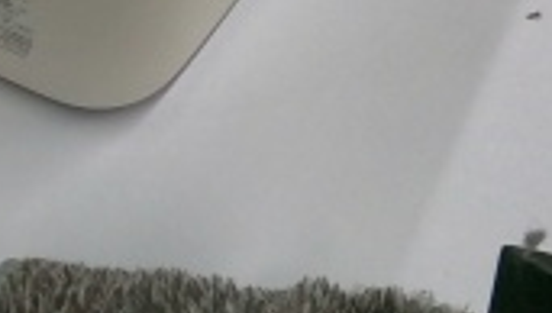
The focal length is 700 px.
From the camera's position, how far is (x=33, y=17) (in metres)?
0.20

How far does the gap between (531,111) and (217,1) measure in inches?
4.64

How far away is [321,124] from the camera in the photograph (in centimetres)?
25.5

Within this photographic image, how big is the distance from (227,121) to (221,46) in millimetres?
35

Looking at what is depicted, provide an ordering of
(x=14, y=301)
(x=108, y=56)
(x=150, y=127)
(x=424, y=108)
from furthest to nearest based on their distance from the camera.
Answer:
(x=424, y=108) > (x=150, y=127) > (x=108, y=56) > (x=14, y=301)

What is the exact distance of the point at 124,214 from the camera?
0.715 feet

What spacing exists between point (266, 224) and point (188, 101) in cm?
5.5

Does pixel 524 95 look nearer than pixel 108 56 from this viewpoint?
No

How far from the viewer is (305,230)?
228 millimetres

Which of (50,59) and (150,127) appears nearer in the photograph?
(50,59)

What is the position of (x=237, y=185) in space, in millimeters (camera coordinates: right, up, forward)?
(-13, -10, 233)

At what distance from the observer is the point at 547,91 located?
11.19 inches

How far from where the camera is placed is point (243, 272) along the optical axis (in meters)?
0.21

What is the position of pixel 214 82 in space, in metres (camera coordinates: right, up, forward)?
(-0.023, 0.027, 0.258)

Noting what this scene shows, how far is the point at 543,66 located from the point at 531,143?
1.56 inches

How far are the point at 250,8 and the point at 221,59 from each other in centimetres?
3.0

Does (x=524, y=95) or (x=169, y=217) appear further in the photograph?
(x=524, y=95)

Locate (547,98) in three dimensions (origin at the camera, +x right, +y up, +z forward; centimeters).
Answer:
(9.4, 2.0, 28.2)

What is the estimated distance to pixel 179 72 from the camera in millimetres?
257

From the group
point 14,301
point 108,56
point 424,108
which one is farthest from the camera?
point 424,108

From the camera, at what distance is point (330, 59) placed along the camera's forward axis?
27.5 cm

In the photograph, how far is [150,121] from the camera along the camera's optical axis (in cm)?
24.2

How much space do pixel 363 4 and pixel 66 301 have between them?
0.19 m
